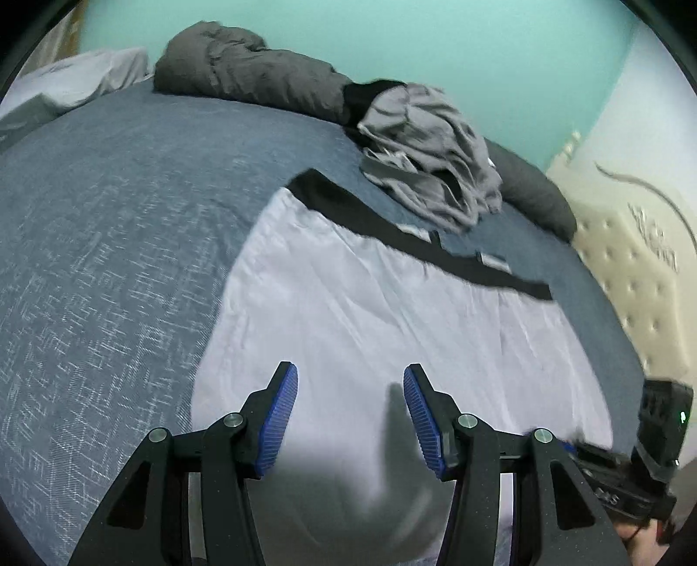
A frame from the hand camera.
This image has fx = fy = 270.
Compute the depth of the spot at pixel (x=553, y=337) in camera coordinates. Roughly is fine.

Its depth is about 29 centimeters.

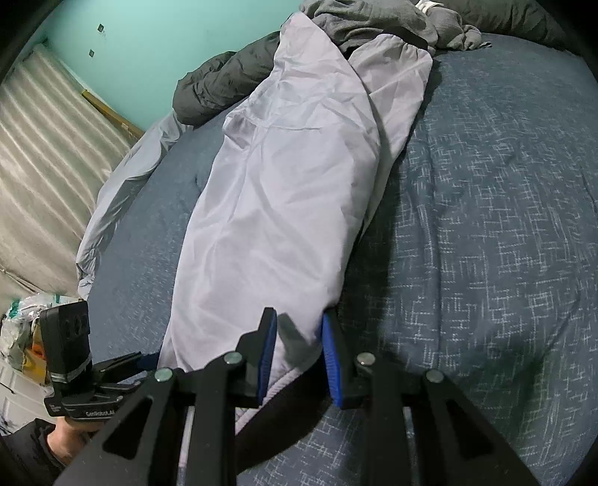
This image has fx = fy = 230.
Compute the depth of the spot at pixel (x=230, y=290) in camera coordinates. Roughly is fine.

Its depth is about 16 centimeters.

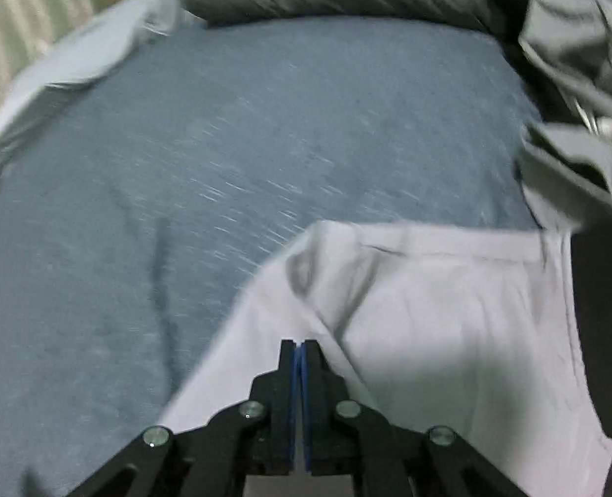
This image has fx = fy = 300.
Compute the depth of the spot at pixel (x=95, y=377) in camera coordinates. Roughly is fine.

Its depth is about 15 centimeters.

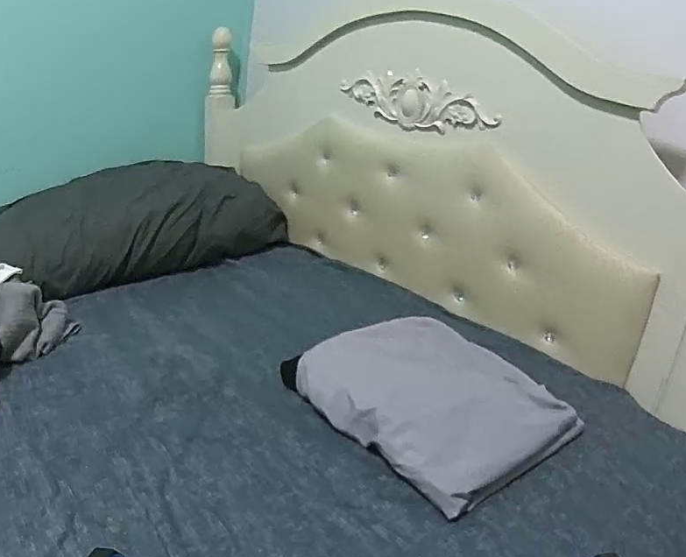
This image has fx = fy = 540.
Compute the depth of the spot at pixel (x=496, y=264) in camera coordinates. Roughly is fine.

Its depth is about 92 centimeters.

